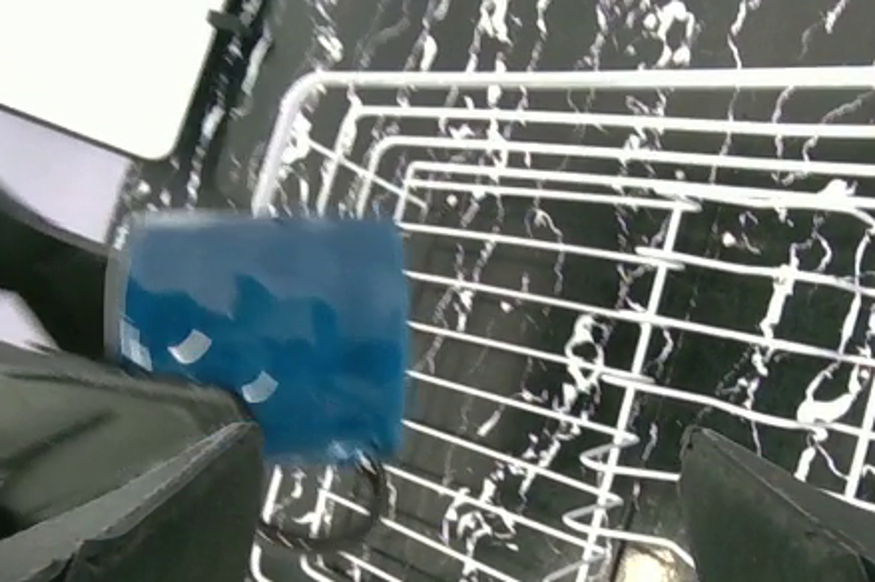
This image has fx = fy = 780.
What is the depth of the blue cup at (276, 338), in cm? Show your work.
Real size: about 8.3 cm
Edge pixels: (116, 337), (409, 340)
Apparent size = sqrt((409 - 116)^2 + (340 - 337)^2) = 293 px
Depth = focal length * real size / apparent size = 780 * 8.3 / 293 = 22.1 cm
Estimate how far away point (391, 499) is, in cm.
49.1
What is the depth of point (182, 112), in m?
0.68
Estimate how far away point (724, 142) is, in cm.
41.8
